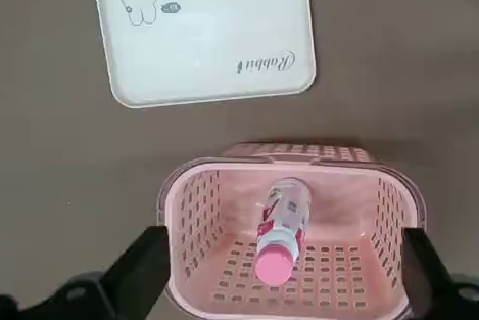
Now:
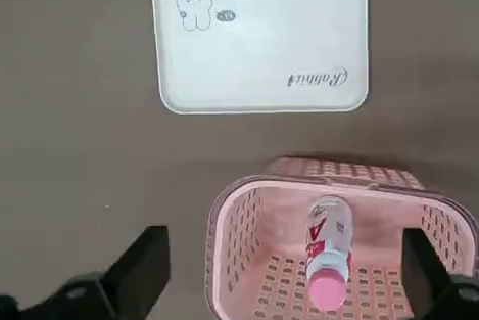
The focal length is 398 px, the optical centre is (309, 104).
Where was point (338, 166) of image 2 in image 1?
[291, 147]
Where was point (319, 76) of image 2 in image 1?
[267, 61]
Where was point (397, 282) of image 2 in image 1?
[357, 258]
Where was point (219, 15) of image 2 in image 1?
[164, 8]
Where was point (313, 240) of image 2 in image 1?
[264, 220]
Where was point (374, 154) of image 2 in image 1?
[327, 135]
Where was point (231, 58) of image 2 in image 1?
[179, 50]
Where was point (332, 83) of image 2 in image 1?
[280, 67]
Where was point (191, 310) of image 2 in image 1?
[161, 303]
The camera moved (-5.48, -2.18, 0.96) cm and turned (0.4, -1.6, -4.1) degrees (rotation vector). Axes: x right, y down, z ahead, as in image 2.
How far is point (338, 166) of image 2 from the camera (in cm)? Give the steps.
Match in image 1: (291, 147)
Lens distortion: small
With the camera's turn undone = (291, 147) rotated by (-0.4, 1.6, 4.1) degrees = (299, 149)
Parallax in x = 299 - 338 = -39 px
Pixels from centre = 299 - 309 = -10 px
Depth = (focal length · move right - pixels from centre · move ahead) / parallax = (398 · (-5.48) - (-10) · 0.96) / (-39) = (-2181.04 - (-9.6)) / (-39) = -2171.44 / (-39) = 55.7 cm
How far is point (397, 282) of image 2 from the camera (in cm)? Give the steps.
Match in image 1: (357, 258)
Lens distortion: small
With the camera's turn undone = (357, 258) rotated by (-0.4, 1.6, 4.1) degrees = (357, 265)
Parallax in x = 357 - 397 = -40 px
Pixels from centre = 357 - 309 = 48 px
Depth = (focal length · move right - pixels from centre · move ahead) / parallax = (398 · (-5.48) - 48 · 0.96) / (-40) = (-2181.04 - 46.08) / (-40) = -2227.12 / (-40) = 55.7 cm
